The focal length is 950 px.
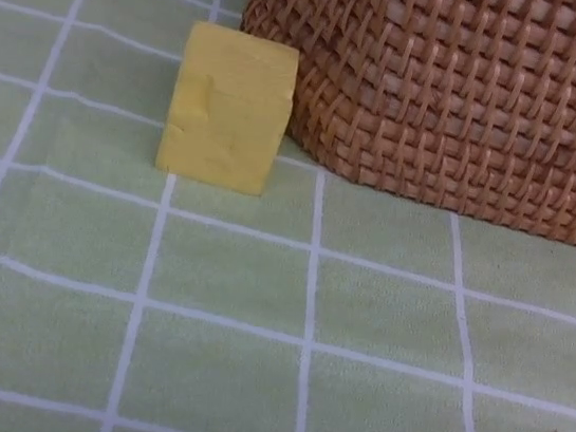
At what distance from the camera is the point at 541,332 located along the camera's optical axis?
287mm

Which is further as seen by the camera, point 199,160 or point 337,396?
point 199,160

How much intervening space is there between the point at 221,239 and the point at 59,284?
51 millimetres

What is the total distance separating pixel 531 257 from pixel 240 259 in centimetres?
10.0

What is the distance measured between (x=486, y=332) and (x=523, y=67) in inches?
3.04

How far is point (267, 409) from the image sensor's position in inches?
9.30

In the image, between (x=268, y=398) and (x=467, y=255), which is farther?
(x=467, y=255)

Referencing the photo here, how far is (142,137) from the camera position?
29.7 cm

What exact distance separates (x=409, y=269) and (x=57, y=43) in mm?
138

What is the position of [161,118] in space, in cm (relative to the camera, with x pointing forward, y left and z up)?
(30.7, 4.1, 3.1)

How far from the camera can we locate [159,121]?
306 mm

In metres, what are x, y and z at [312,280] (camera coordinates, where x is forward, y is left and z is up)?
(0.274, -0.007, -0.019)

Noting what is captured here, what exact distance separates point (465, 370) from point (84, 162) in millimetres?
125

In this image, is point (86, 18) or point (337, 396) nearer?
point (337, 396)

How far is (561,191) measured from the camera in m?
0.307

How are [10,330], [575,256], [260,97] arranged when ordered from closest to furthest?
1. [10,330]
2. [260,97]
3. [575,256]

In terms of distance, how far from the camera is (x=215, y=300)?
257 millimetres

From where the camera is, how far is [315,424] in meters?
0.237

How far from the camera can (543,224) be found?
1.037 feet

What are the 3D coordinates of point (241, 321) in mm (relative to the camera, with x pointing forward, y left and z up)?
(255, 12, -28)

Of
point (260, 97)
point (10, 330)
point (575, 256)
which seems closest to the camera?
point (10, 330)

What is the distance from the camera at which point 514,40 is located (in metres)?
0.275

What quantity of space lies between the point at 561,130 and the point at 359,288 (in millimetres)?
78
